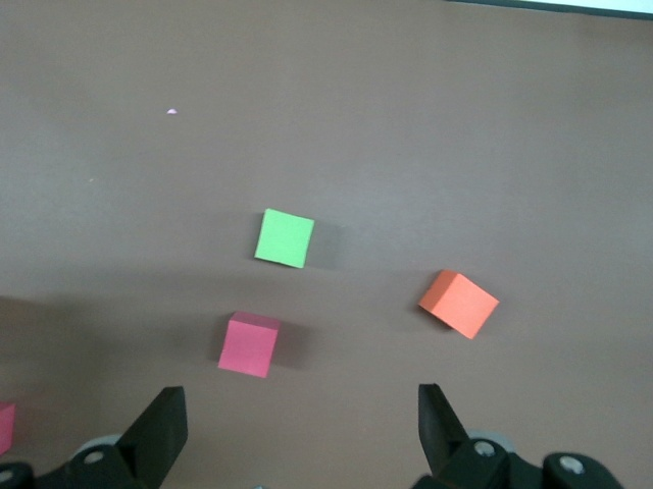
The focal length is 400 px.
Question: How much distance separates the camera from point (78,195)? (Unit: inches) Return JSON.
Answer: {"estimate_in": 20.4}

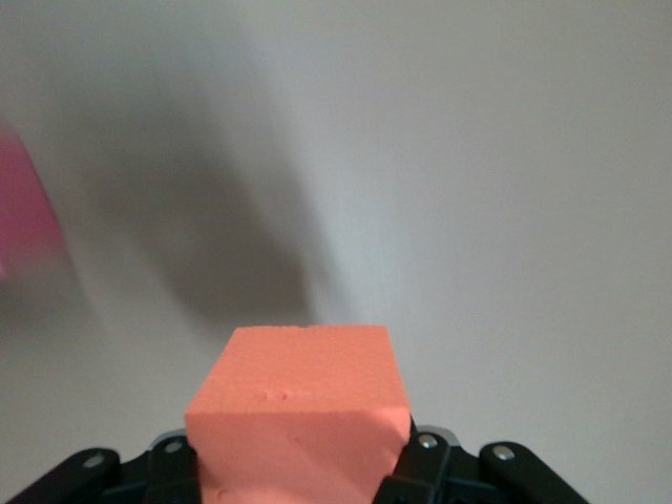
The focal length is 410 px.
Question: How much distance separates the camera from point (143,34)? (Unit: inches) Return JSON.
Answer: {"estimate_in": 8.6}

